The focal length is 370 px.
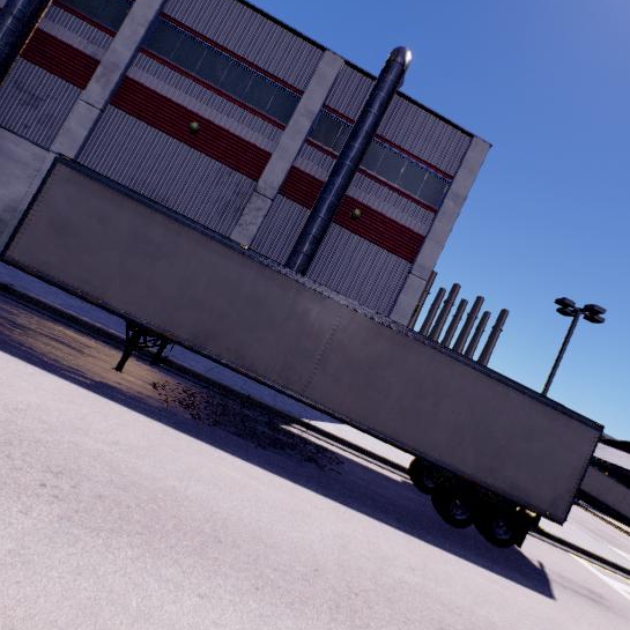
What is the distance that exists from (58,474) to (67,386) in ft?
9.88

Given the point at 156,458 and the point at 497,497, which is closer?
the point at 156,458

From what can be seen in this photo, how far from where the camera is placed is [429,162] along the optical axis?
58.4ft

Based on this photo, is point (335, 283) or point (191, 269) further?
point (335, 283)

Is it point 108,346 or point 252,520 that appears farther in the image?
point 108,346

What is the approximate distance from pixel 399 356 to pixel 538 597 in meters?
5.58

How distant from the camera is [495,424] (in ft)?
30.3

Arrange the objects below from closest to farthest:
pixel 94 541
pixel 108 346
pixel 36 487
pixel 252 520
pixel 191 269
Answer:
pixel 94 541 → pixel 36 487 → pixel 252 520 → pixel 191 269 → pixel 108 346

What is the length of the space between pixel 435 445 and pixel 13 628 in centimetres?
846

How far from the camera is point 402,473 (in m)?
12.1

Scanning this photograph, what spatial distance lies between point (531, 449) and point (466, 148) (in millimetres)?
14652

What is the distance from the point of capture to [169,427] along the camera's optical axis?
7.03m

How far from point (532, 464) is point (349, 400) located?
5083 millimetres

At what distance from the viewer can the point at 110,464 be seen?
4.88 m

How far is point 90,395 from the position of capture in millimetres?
6805

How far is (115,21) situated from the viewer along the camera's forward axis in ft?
55.8

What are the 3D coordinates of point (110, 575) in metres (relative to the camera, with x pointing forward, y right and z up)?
(3.17, -1.74, -2.22)

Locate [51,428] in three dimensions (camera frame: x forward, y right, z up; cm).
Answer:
(511, -354, -153)

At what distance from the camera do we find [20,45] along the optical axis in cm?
1511

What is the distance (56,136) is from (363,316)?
15.9 metres

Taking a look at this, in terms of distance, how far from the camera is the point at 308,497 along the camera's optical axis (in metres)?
6.70

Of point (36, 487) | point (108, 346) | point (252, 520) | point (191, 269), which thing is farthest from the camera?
point (108, 346)

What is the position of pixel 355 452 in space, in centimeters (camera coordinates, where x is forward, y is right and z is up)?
(1186, 134, -449)
